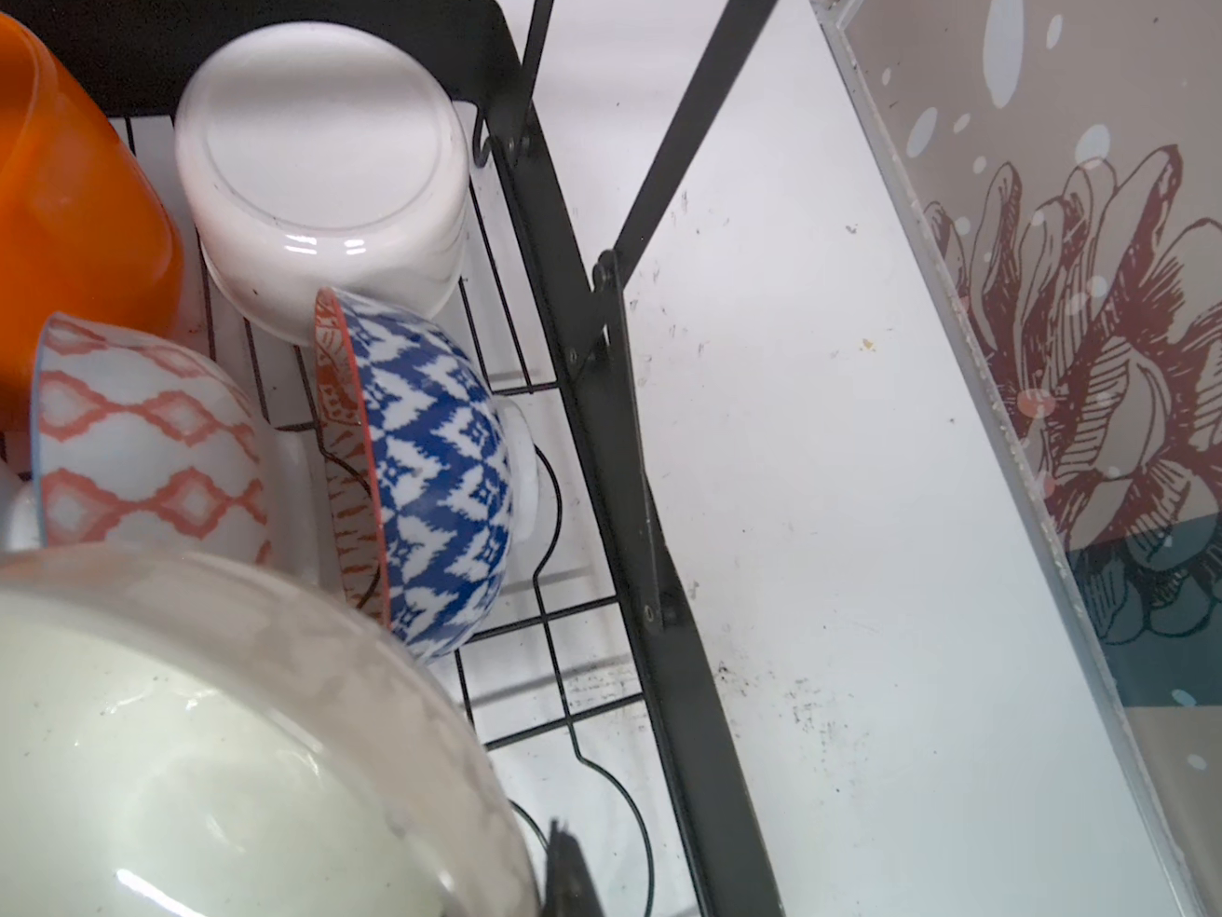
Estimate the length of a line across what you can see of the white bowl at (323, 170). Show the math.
Physical size ≈ 9.7 cm
Opposite edges: (192, 208), (465, 142)
Size in the image = sqrt((465 - 192)^2 + (208 - 142)^2) = 281 px
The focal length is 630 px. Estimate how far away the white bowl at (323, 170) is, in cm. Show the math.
Depth = focal length * physical size / size in the image = 630 * 9.7 / 281 = 21.7 cm
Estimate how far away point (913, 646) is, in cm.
29.4
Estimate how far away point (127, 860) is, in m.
0.115
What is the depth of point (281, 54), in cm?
22.6
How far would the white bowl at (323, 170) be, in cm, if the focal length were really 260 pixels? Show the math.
Depth = focal length * physical size / size in the image = 260 * 9.7 / 281 = 9.0 cm
